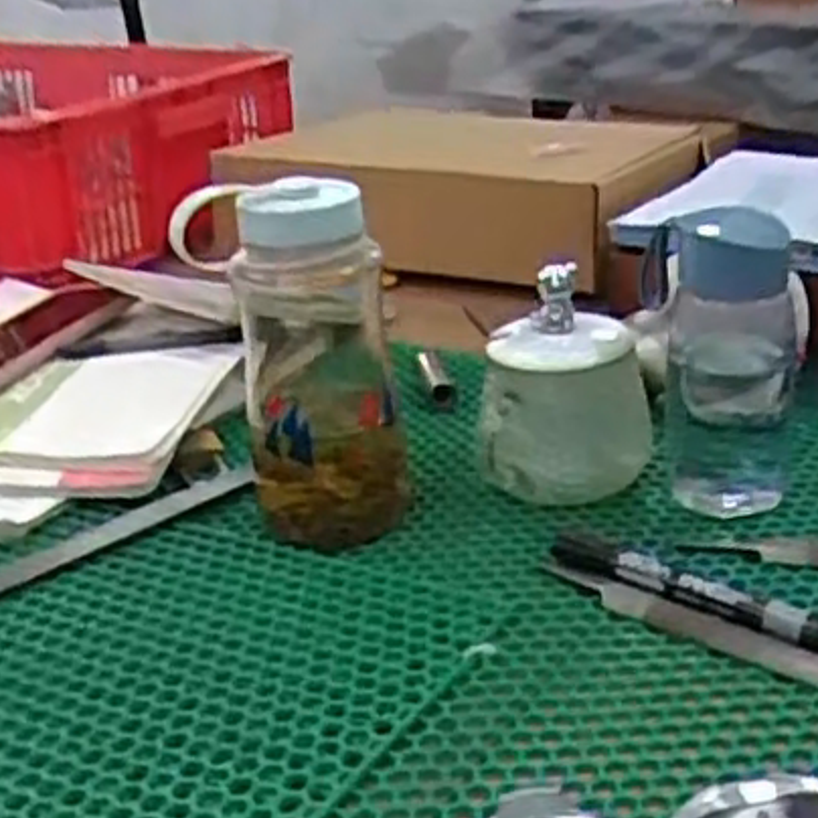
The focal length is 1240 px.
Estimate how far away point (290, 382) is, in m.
0.592
